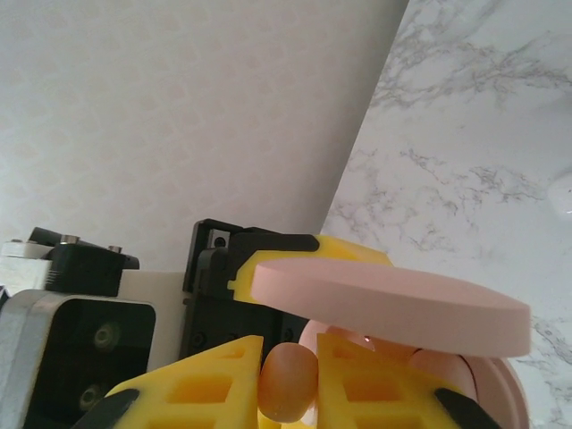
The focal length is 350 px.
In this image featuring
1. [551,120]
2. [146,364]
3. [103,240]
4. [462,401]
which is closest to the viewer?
[462,401]

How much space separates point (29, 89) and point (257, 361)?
0.620m

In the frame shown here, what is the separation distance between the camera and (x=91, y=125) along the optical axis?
561 millimetres

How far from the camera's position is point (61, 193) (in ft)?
1.869

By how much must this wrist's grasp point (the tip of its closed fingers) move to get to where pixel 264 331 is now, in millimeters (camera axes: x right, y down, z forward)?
(-10, 15, 64)

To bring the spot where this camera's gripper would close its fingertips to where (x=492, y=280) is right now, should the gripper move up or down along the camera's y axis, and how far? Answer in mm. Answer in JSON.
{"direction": "down", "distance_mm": 34}

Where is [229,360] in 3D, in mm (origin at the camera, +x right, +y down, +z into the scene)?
(-12, 30, 74)

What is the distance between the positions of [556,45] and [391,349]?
0.463 meters

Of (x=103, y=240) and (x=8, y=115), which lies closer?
(x=8, y=115)

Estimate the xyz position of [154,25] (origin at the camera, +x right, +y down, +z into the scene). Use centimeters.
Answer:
(-21.2, -30.8, 56.1)

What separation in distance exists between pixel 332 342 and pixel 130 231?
0.619 meters

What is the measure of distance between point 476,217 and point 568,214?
9.5cm

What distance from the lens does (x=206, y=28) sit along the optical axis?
1.947 feet

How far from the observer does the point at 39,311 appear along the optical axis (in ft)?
0.317

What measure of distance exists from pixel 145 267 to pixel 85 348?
1.953 feet

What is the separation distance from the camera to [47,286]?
0.363 ft

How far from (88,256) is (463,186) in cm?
44.5

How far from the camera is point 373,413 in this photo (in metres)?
0.057

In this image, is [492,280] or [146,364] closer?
[146,364]

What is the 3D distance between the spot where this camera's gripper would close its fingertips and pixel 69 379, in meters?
0.064

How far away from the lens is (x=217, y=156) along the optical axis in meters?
0.659

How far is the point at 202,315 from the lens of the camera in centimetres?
14.6

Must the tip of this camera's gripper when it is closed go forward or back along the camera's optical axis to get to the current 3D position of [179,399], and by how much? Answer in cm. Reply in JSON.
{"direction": "back", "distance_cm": 2.5}

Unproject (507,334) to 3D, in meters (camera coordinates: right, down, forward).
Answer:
(0.036, 0.019, 0.056)

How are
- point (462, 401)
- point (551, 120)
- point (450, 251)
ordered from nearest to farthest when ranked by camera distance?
point (462, 401) < point (551, 120) < point (450, 251)

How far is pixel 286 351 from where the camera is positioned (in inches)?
3.32
